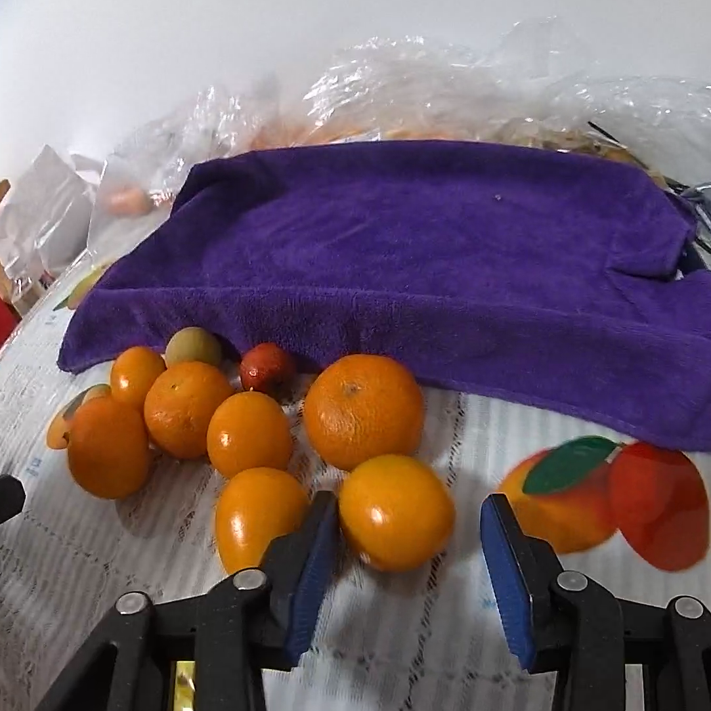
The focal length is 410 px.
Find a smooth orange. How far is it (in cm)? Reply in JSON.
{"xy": [363, 408], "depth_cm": 12.4}
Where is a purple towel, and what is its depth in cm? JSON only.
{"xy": [509, 272], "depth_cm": 20.0}
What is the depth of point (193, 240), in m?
0.23
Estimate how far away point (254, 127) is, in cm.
29.8
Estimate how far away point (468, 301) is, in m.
0.14
